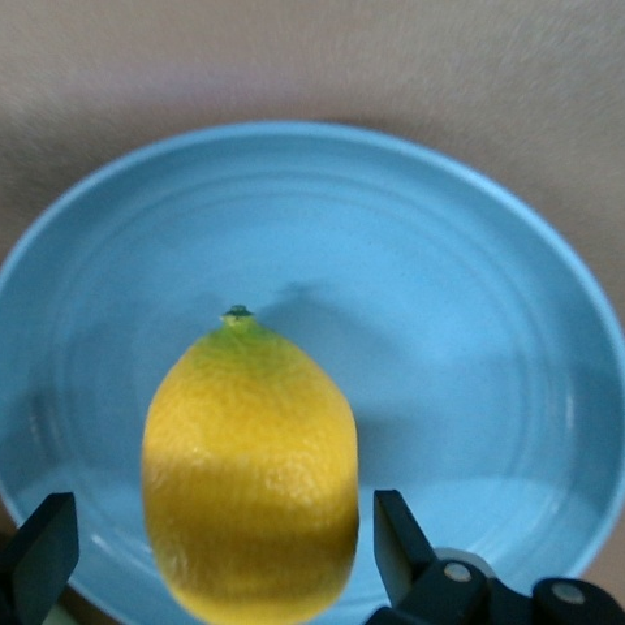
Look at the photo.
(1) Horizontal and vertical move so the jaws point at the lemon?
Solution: Right 0.8 cm, up 2.7 cm
